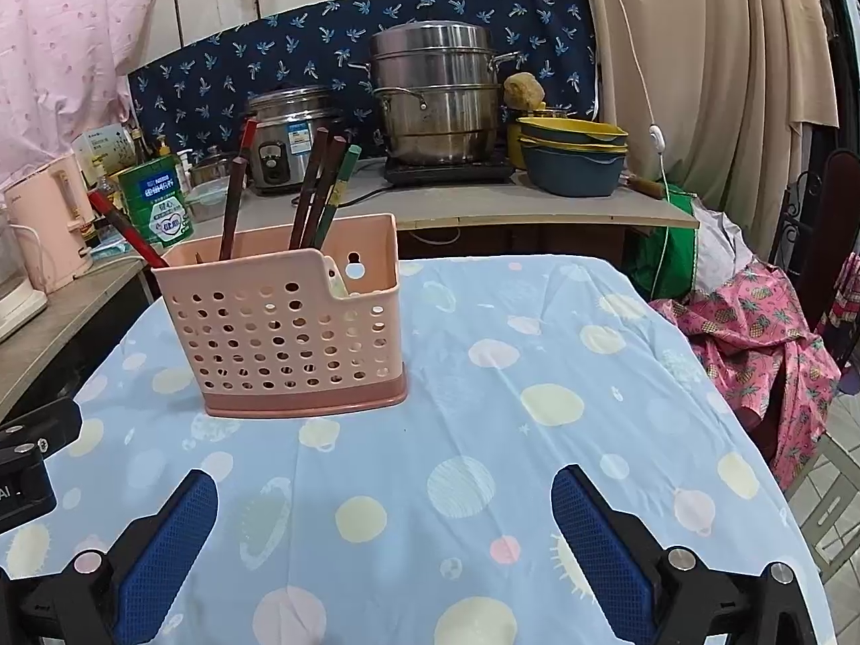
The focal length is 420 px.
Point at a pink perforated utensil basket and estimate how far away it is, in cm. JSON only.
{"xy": [266, 335], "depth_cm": 30.3}
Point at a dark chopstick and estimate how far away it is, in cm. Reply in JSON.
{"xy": [321, 132], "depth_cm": 21.7}
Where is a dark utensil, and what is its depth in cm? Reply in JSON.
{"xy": [240, 163], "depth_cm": 21.3}
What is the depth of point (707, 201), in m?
0.95
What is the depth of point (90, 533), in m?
0.25
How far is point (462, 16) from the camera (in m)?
0.85
